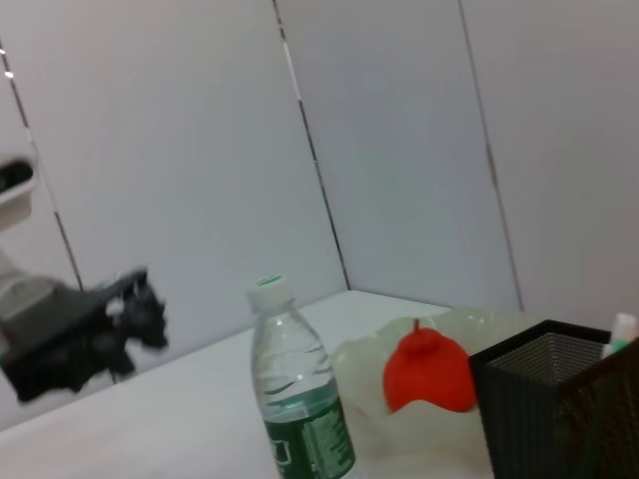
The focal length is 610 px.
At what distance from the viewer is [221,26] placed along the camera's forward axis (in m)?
0.94

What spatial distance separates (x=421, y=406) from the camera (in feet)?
1.50

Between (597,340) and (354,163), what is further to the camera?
(354,163)

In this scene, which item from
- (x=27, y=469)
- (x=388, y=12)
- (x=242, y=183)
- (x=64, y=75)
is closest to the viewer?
(x=27, y=469)

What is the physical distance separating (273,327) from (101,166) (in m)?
0.55

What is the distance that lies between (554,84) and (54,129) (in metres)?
0.64

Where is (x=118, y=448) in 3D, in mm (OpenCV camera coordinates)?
(-214, 224, 666)

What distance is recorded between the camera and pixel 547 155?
0.62 metres

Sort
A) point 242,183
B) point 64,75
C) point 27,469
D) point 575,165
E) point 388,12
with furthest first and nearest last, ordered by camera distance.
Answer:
point 242,183 → point 64,75 → point 388,12 → point 27,469 → point 575,165

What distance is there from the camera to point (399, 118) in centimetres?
80.0

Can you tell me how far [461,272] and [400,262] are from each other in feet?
0.43

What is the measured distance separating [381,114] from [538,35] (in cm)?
27.9

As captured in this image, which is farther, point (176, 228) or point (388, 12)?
point (176, 228)

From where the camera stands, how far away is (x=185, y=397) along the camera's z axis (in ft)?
2.50

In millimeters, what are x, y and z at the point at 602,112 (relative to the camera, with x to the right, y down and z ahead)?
(252, -113, 550)

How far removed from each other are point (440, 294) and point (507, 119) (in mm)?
285

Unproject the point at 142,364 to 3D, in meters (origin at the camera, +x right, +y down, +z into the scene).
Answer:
(-0.261, 0.185, 0.918)

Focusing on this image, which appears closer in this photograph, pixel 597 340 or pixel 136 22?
pixel 597 340

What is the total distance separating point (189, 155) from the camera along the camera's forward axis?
36.78 inches

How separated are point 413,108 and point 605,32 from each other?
0.904 feet

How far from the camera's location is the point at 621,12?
1.660ft

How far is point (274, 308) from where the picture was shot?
43.1 cm

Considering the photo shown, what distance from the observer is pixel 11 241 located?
83.6 cm
